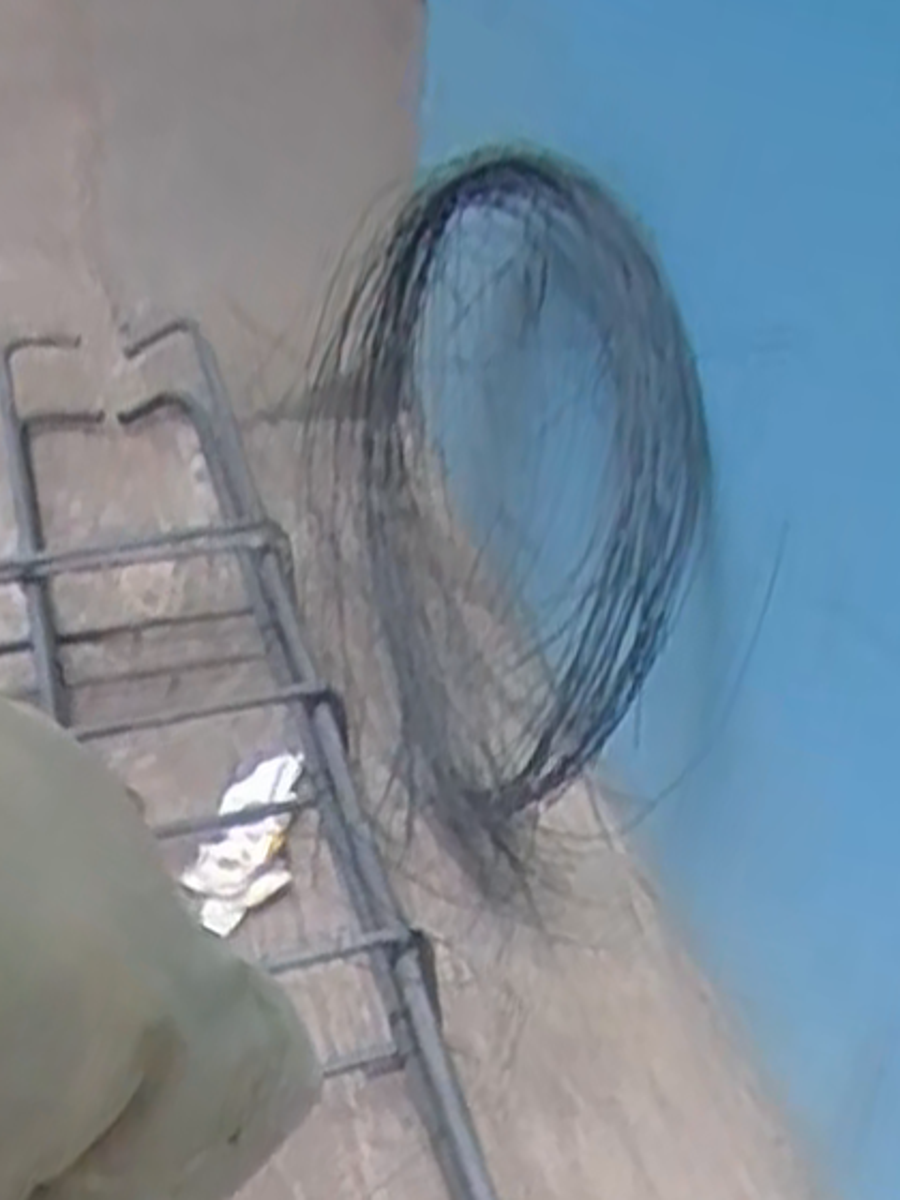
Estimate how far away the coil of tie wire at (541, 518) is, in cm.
73.1
